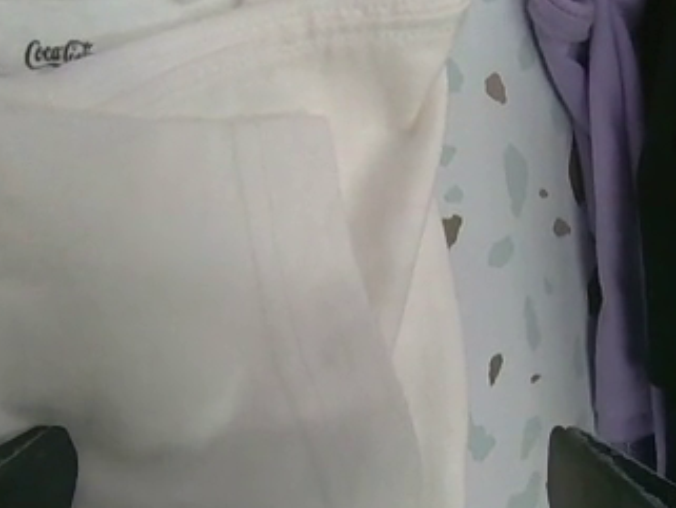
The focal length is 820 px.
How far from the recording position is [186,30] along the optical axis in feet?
0.53

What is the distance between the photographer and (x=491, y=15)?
247 millimetres

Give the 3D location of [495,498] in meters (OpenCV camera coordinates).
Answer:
(0.049, 0.075, 0.248)

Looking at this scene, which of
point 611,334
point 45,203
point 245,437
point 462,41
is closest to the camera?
point 45,203

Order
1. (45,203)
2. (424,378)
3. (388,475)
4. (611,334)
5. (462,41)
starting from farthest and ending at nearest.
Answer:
(611,334), (462,41), (424,378), (388,475), (45,203)

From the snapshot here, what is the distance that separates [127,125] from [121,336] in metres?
0.04

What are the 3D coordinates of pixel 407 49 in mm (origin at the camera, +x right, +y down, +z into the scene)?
(16, -47, 192)

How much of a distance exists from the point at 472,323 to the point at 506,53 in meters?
0.08

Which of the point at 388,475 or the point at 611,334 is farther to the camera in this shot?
the point at 611,334

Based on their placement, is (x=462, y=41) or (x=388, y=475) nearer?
(x=388, y=475)

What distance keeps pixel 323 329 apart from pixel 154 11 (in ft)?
0.24

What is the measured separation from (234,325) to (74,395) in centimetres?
3.4

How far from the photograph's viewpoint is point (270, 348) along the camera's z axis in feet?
0.55

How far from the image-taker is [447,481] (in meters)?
0.21

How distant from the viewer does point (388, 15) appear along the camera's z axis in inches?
7.38

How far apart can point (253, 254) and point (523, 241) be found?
119 millimetres

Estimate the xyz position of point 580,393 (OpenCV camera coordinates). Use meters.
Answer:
(0.085, 0.049, 0.283)

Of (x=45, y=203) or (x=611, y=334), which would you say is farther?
(x=611, y=334)

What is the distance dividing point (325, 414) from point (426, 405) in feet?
0.14

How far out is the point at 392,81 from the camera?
0.635 ft

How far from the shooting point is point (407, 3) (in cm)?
18.8

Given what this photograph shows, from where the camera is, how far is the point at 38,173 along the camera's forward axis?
141 millimetres

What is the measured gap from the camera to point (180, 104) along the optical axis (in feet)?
0.53
